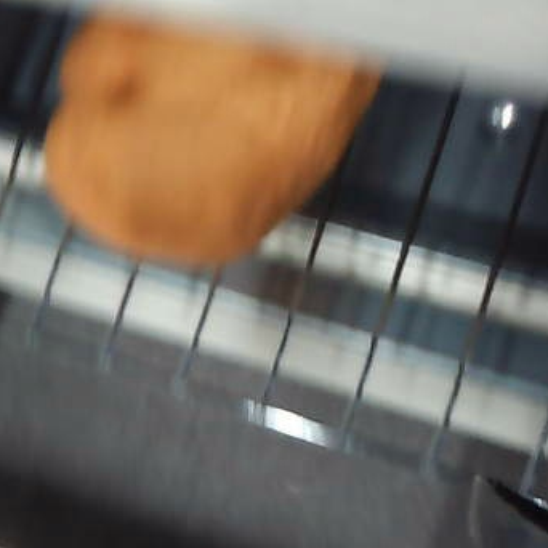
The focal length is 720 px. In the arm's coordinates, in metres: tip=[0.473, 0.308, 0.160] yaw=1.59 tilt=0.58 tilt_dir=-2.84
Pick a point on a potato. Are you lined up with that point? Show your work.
Potato: pixel (196, 133)
Going straight down, the gripper lands at: (301, 490)
Error right in the image ~ -0.008 m
Error up in the image ~ 0.068 m
Image right, in the arm's axes = (cos(yaw), sin(yaw)) = (cos(1.59), sin(1.59)) = (-0.019, 1.000)
Image up, in the arm's axes = (-sin(yaw), cos(yaw)) = (-1.000, -0.019)
Move = error right * image right + error up * image up = -0.008 * (-0.019, 1.000) + 0.068 * (-1.000, -0.019) = (-0.068, -0.009) m
Goal = tip + move = (0.473, 0.308) + (-0.068, -0.009) = (0.405, 0.299) m
Length of the move = sqrt((-0.068)**2 + (-0.009)**2) = 0.069 m
Lined up (within 0.02 m)? 0.069 >= 0.02, so no
